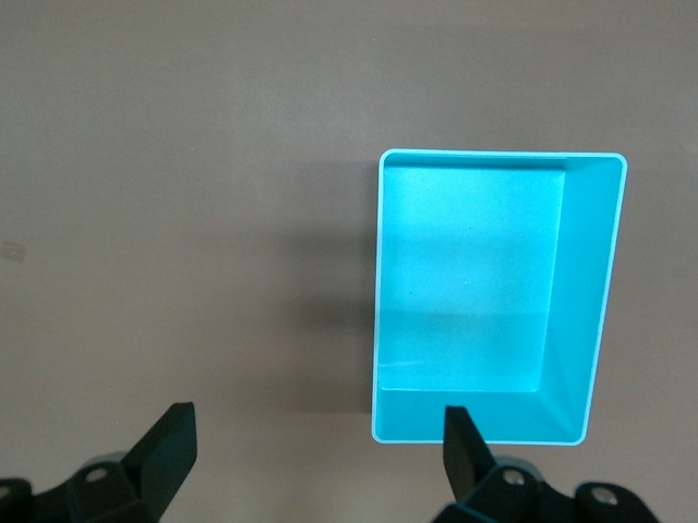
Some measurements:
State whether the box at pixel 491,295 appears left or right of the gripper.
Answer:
right
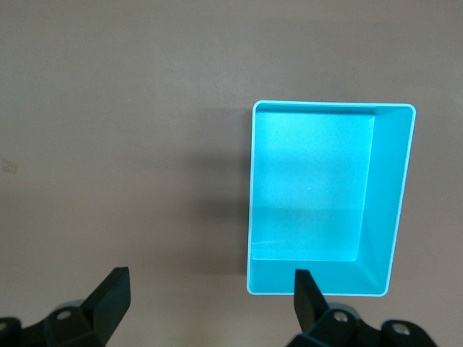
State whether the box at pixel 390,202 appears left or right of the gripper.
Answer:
right
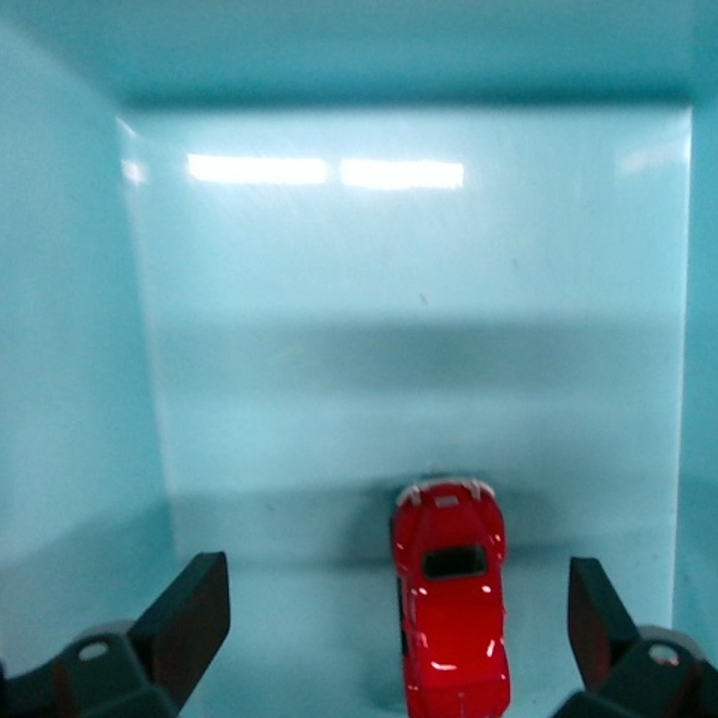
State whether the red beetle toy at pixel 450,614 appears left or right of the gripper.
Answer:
right
